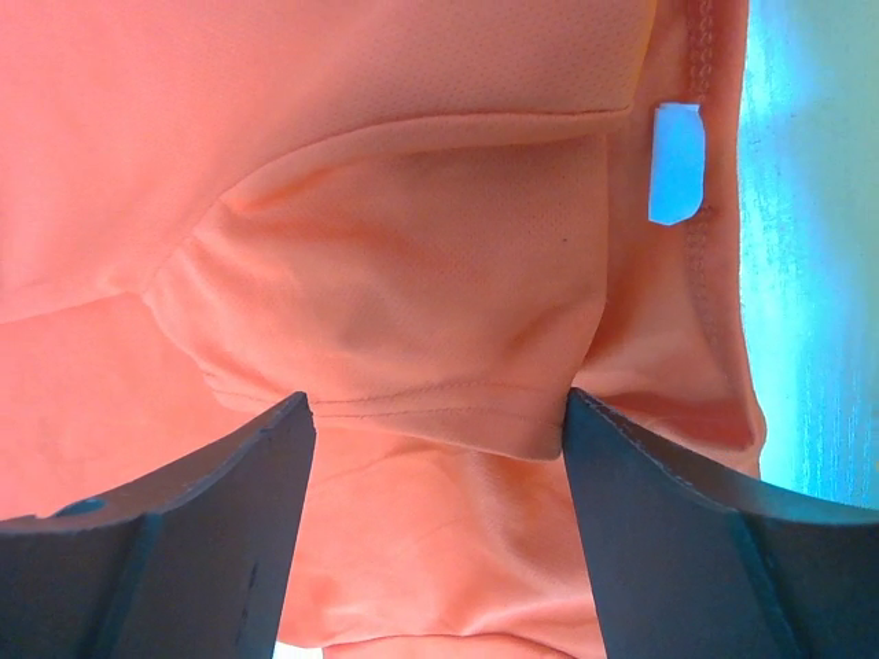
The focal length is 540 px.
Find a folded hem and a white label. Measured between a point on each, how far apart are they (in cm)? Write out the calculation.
Folded hem: pixel (411, 411), depth ≈ 16.2 cm
White label: pixel (676, 162), depth ≈ 11.9 cm
Offset across the image ≈ 8.7 cm
Depth offset = 16.2 - 11.9 = 4.3 cm
Distance = √(offset across the image² + depth offset²) = √(8.7² + 4.3²) = 9.7 cm
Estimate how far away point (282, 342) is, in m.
0.178
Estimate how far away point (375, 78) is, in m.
0.136
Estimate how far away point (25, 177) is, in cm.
20.3
